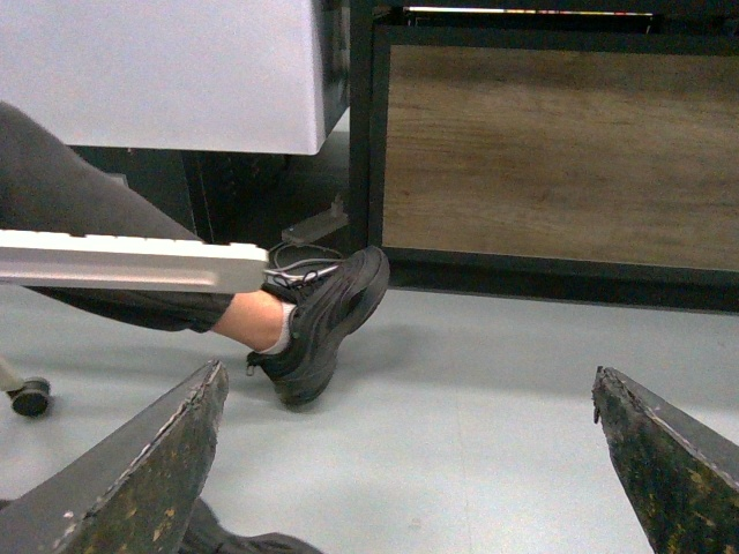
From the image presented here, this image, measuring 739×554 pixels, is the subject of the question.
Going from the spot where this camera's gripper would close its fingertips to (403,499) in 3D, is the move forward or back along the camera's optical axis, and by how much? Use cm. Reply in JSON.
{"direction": "forward", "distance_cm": 51.3}

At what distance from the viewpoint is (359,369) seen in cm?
78.8

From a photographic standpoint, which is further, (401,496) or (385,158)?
(385,158)

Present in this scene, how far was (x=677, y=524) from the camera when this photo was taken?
0.249ft

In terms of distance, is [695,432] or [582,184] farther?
[582,184]

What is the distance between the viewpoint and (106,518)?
0.203 feet

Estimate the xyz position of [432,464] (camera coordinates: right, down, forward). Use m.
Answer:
(0.091, 0.262, 0.658)

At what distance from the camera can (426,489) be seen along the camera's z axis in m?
0.626

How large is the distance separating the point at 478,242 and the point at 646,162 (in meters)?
0.327

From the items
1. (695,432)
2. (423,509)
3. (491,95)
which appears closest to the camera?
(695,432)

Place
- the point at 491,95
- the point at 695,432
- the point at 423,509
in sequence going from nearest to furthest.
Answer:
the point at 695,432 < the point at 423,509 < the point at 491,95

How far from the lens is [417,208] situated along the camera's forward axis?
906 millimetres

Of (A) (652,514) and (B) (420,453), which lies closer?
(A) (652,514)

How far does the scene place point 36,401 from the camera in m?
0.717

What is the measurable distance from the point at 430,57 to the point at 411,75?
0.042 meters

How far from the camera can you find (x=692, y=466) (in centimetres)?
7.2

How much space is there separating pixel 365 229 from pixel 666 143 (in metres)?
0.569

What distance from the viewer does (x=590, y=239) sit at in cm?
90.7

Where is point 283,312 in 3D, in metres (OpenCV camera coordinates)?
(-0.123, 0.044, 0.666)

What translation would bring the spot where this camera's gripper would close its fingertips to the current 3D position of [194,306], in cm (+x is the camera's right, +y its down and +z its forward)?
(-21.7, 0.8, 44.7)

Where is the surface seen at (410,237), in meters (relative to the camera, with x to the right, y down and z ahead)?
(0.085, -0.091, 0.941)

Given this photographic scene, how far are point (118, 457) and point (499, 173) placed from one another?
866mm

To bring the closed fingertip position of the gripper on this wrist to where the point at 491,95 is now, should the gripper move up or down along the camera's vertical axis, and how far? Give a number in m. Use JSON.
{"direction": "up", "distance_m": 0.344}

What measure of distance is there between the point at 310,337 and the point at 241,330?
0.318ft

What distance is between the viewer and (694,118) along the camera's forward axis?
2.542 feet

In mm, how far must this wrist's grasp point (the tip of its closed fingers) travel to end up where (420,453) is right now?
619

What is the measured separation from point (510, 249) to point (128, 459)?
0.932 metres
